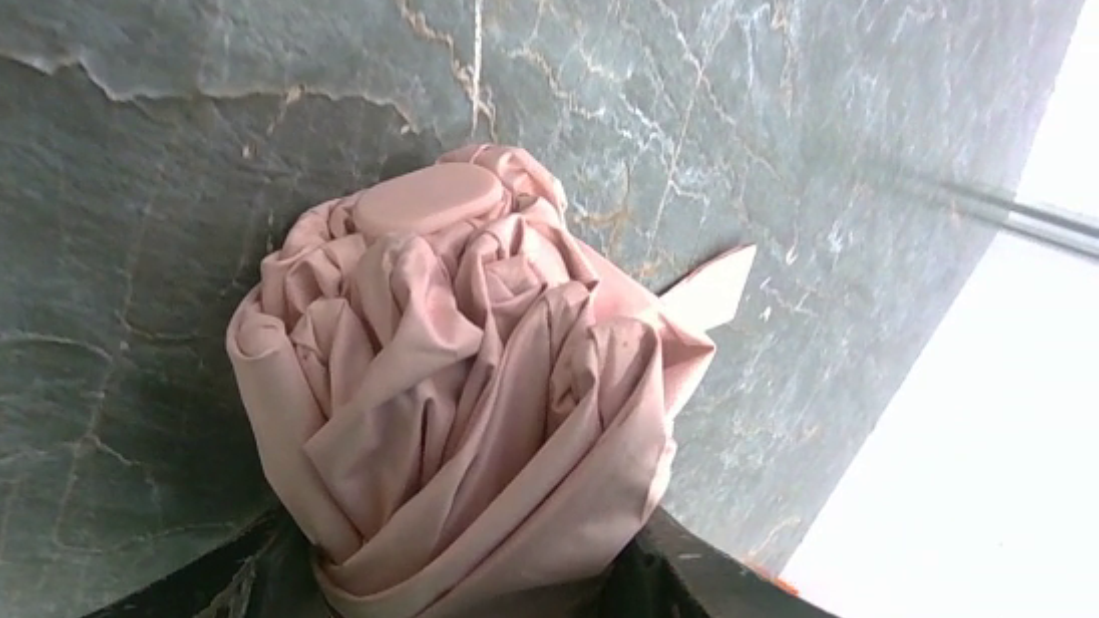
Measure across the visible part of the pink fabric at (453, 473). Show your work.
Actual size ~ 5.5 cm
Opposite edges: (249, 416), (641, 526)
Apparent size = sqrt((641 - 249)**2 + (526 - 416)**2) = 407 px
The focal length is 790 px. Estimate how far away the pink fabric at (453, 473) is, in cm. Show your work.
Distance from the camera = focal length * actual size / apparent size = 790 * 5.5 / 407 = 10.7 cm
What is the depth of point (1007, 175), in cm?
61.5
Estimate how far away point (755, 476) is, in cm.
44.3
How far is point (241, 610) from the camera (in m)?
0.087
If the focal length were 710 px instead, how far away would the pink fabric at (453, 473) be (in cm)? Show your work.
Distance from the camera = focal length * actual size / apparent size = 710 * 5.5 / 407 = 9.6 cm
